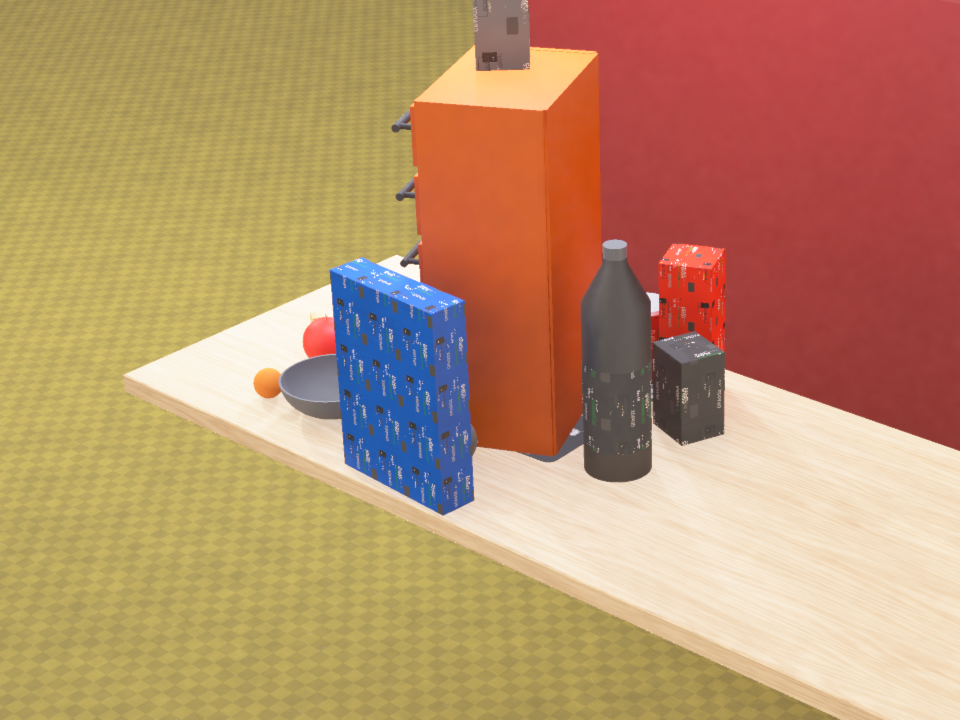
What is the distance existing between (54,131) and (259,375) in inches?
128.19

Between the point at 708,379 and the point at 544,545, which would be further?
the point at 708,379

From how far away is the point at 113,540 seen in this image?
3.953 metres

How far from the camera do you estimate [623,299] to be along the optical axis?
261.2 centimetres

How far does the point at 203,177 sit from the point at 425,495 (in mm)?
3105

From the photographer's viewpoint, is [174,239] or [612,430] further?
[174,239]

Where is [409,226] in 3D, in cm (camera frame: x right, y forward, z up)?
(-17.5, 526.7, 33.0)

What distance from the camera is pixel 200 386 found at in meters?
3.010

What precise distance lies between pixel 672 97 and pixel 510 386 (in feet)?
2.520

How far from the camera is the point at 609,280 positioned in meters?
2.614

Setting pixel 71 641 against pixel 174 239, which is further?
pixel 174 239

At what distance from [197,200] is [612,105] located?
2.268 metres

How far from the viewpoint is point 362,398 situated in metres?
2.704

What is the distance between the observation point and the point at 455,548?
3877 millimetres

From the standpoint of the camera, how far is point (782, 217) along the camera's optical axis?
3.254m

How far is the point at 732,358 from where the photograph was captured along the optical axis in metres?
3.430

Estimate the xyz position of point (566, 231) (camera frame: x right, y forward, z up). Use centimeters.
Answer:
(11.0, 271.4, 16.4)

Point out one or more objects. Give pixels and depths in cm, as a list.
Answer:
- box (403,384): 262.5 cm
- bottle (616,371): 264.3 cm
